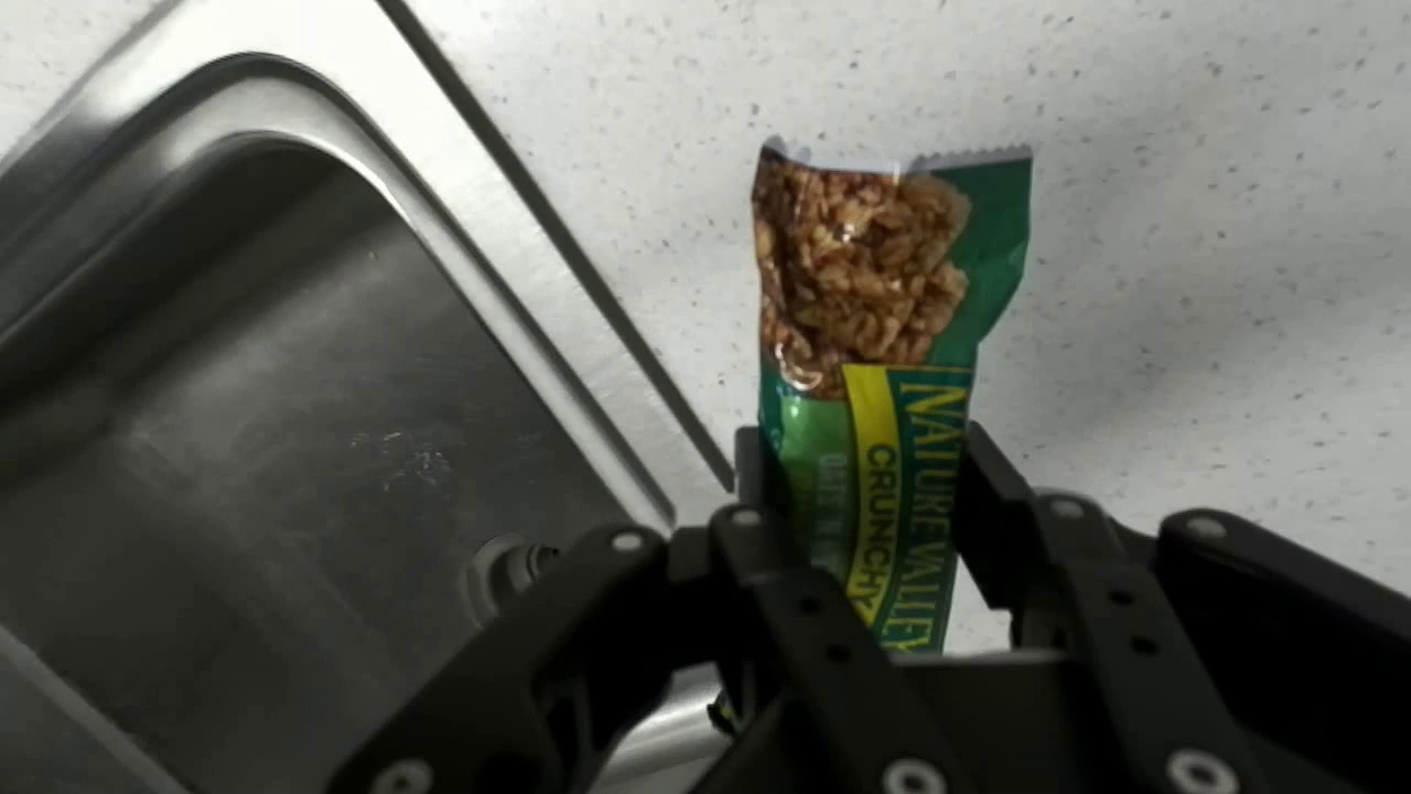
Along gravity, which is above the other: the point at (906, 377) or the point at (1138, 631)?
The point at (1138, 631).

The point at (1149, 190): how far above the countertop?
0.0 cm.

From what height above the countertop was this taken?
25.2 cm.

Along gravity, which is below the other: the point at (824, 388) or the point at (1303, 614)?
The point at (824, 388).

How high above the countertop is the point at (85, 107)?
0.0 cm.

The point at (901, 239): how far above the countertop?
12.1 cm.

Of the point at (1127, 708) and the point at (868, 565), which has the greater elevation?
The point at (1127, 708).

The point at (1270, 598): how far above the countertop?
15.6 cm.

